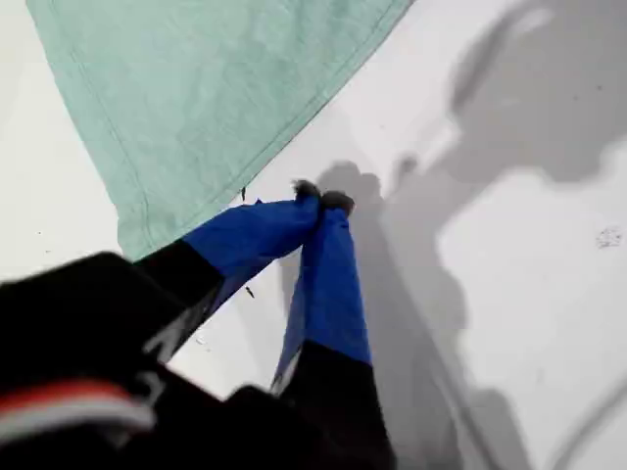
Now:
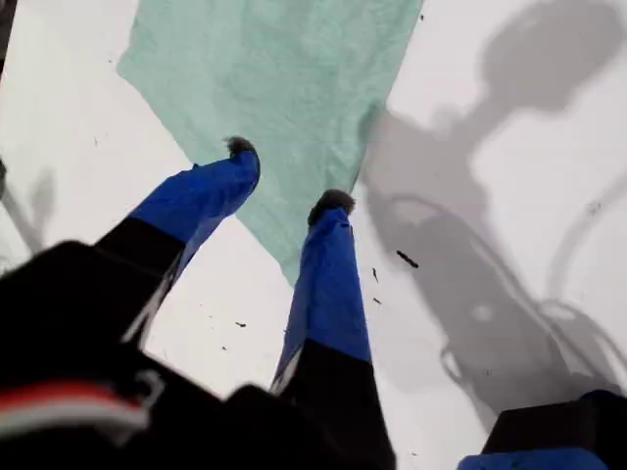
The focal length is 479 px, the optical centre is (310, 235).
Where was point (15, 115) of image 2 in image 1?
out of view
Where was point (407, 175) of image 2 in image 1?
[311, 132]
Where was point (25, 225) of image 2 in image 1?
out of view
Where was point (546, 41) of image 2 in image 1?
out of view
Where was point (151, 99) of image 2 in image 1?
out of view
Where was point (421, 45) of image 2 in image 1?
out of view
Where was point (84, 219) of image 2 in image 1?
out of view
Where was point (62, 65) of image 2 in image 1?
out of view
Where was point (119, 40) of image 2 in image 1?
out of view
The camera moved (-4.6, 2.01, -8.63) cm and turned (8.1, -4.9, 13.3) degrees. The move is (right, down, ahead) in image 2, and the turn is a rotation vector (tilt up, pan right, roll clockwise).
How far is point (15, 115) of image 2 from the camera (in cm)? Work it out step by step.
Match in image 1: out of view, so can't triangulate
Depth by eye ≈ 53.5 cm
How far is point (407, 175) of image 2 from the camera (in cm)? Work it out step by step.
Match in image 1: (311, 132)
Lens distortion: small
Corrected for the turn = (311, 132) rotated by (-8.1, 4.9, -13.3) degrees = (336, 198)
Disparity in x = 336 − 407 = -71 px
Pixels from centre = 336 − 310 = 26 px
Depth = (focal length × move right − pixels from centre × move ahead) ÷ disparity = (479 × (-4.6) − 26 × (-8.63)) ÷ (-71) = (-2203.4 − (-224.38)) ÷ (-71) = -1979.02 ÷ (-71) = 27.9 cm
